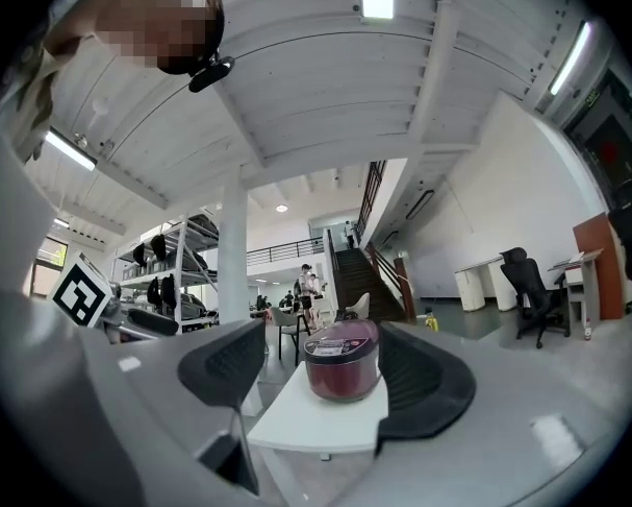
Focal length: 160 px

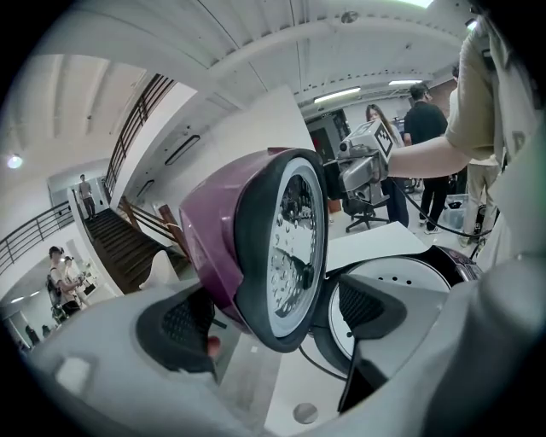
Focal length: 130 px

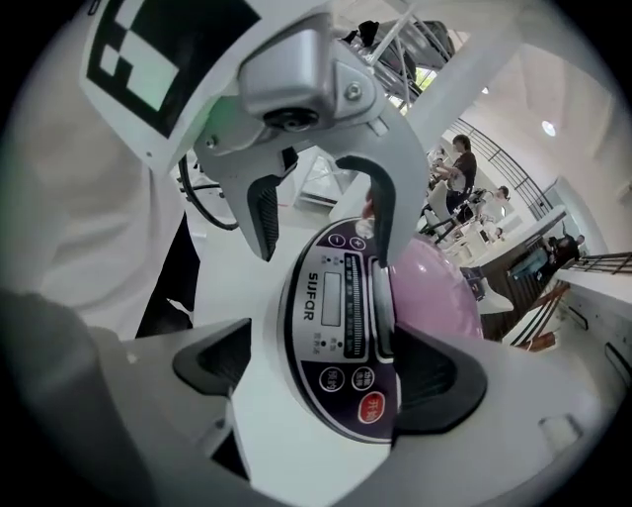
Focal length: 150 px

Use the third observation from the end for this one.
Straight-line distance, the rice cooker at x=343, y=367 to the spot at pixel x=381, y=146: 7 ft.
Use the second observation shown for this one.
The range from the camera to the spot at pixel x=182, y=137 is 7 ft.
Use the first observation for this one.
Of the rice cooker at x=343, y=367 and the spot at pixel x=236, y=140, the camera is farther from the spot at pixel x=236, y=140.
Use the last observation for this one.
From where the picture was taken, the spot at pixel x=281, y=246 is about 1 ft away.
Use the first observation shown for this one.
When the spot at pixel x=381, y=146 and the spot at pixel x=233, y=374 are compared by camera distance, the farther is the spot at pixel x=381, y=146.
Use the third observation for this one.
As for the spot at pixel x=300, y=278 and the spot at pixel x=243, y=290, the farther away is the spot at pixel x=243, y=290.
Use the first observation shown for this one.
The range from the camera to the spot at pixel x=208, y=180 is 6 ft.
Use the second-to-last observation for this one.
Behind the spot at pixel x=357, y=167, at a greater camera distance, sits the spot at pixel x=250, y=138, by 8 ft.
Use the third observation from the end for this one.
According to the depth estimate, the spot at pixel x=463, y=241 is 8 ft from the camera.
